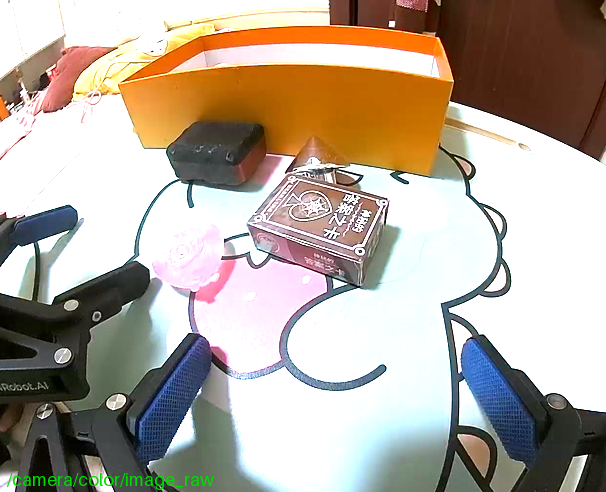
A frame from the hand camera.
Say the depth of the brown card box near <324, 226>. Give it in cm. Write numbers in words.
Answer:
Twelve centimetres.
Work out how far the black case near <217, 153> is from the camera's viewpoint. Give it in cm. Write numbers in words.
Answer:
Sixteen centimetres.
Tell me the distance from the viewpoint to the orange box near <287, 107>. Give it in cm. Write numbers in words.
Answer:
Sixteen centimetres.
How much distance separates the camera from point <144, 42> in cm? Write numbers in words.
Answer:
Sixty-six centimetres.
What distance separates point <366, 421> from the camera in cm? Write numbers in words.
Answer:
Nine centimetres.
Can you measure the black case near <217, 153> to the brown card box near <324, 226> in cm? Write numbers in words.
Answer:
Eight centimetres.
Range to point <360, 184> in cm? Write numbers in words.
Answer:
Seventeen centimetres.
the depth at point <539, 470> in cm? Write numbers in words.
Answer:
Three centimetres.
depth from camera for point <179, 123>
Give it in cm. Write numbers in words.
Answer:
Nineteen centimetres.
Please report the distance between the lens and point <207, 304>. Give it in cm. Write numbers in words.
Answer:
Thirteen centimetres.
